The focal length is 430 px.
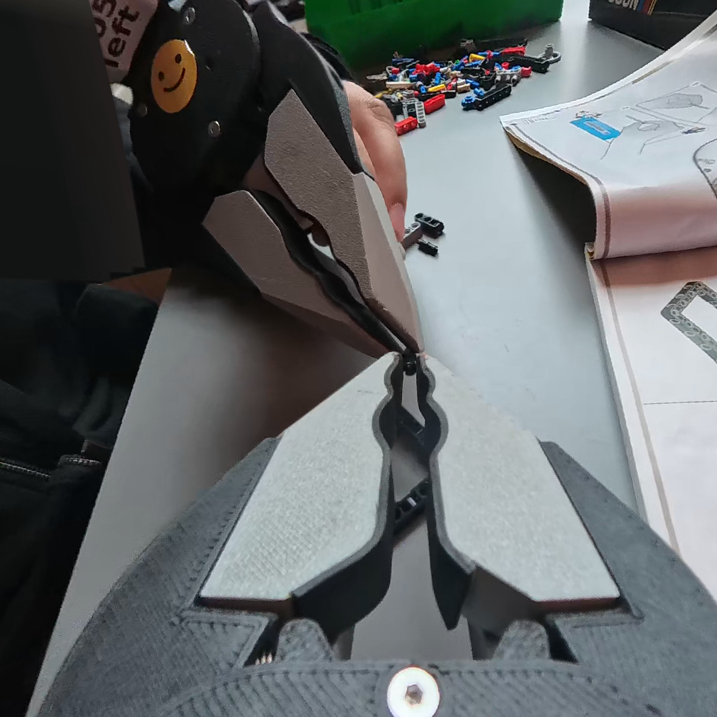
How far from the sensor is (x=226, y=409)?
24.6 centimetres

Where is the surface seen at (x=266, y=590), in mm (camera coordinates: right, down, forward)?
(-13, 35, 64)

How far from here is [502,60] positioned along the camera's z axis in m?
0.453

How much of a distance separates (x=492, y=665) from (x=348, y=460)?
1.88 inches

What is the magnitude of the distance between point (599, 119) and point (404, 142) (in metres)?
0.161

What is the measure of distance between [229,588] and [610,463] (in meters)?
0.160

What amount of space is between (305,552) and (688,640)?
2.25 inches

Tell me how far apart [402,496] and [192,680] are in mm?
136

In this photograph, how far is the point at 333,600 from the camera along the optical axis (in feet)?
0.211

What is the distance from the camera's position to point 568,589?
0.193 ft

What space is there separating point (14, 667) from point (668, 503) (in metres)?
0.330

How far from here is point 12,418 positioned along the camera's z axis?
0.836 feet

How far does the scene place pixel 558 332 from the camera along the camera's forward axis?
0.216 metres

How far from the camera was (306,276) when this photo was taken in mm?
169

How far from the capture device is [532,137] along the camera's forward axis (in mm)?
321

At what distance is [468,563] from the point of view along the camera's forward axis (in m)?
0.064

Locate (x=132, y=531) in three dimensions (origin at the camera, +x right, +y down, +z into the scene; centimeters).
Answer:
(-10.4, 8.3, 21.1)

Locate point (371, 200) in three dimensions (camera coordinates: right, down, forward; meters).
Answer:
(0.006, -0.054, 0.157)
